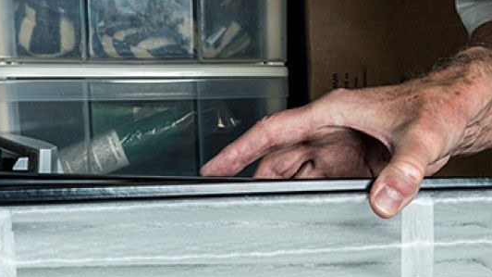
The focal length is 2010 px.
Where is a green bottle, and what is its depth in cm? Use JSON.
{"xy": [130, 142], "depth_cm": 188.7}
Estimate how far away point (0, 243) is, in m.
1.14
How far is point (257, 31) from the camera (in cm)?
188.2
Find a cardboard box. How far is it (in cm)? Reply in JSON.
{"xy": [415, 45], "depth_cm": 196.5}
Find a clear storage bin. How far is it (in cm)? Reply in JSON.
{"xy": [136, 118], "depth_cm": 188.2}
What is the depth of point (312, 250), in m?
1.18
